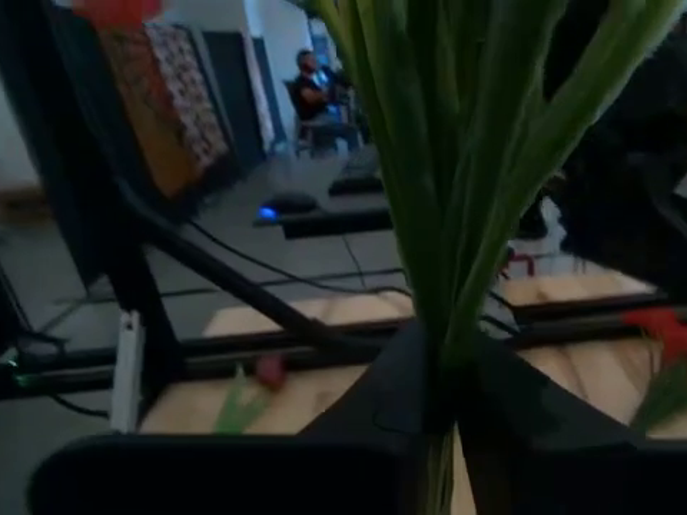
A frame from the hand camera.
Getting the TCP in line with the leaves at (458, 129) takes 0.001 meters to the right and 0.048 meters up.
